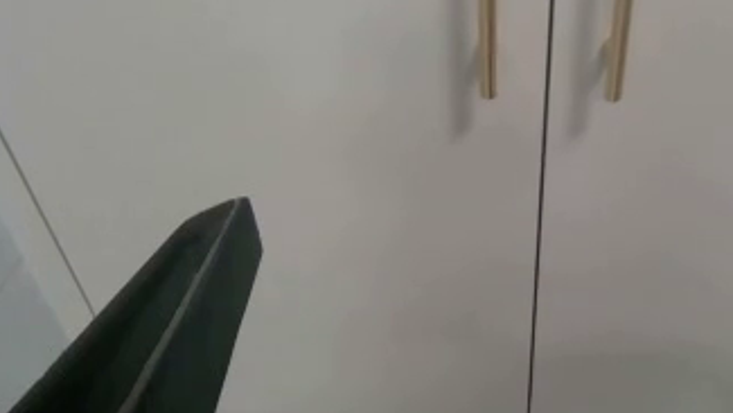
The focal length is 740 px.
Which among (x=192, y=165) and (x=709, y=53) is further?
(x=192, y=165)

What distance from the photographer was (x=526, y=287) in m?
0.572

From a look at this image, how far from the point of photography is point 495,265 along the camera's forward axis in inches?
22.07

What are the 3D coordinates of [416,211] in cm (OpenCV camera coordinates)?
(3.6, 0.3, 53.4)

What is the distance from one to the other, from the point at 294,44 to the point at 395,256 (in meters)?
0.183

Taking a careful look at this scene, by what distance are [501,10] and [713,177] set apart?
191 millimetres

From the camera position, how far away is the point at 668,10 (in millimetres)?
410

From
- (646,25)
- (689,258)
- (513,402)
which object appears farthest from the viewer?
(513,402)

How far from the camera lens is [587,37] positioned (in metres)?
0.429

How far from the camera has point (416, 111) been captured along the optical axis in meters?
0.479

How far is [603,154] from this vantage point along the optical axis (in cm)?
48.0

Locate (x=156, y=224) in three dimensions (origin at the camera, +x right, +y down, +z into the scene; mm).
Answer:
(-152, 14, 571)

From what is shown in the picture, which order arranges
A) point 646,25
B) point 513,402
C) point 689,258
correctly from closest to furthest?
point 646,25
point 689,258
point 513,402

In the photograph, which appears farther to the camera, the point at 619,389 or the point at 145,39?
the point at 619,389

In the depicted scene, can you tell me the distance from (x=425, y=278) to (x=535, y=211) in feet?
0.357

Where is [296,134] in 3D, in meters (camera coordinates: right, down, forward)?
(-0.045, -0.047, 0.503)

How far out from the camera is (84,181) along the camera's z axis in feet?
1.805

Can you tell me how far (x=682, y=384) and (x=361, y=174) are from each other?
36.0 centimetres

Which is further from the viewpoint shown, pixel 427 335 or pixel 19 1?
pixel 427 335

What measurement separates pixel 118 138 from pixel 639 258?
0.377 meters

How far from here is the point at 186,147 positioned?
20.51 inches

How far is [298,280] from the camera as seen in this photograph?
59.5 centimetres

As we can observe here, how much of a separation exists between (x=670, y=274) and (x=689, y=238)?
1.54 inches
